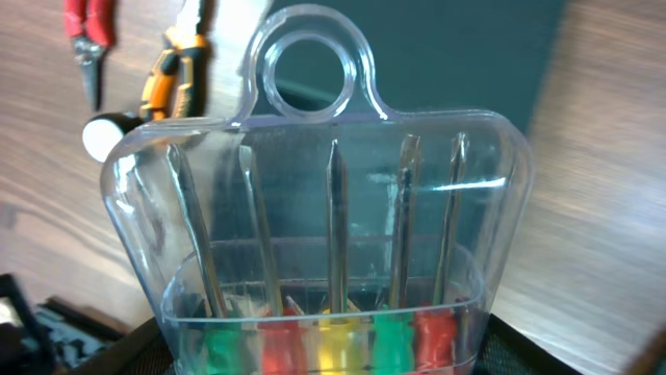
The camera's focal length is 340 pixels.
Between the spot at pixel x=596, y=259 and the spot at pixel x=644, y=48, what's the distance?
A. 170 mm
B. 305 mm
A.
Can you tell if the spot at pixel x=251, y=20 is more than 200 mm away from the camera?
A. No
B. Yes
B.
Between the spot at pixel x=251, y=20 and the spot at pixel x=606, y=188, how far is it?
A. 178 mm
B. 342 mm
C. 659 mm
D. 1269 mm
B.
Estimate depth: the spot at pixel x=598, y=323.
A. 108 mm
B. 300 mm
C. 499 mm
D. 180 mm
B.
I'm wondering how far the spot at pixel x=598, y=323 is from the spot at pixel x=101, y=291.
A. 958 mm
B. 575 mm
B.
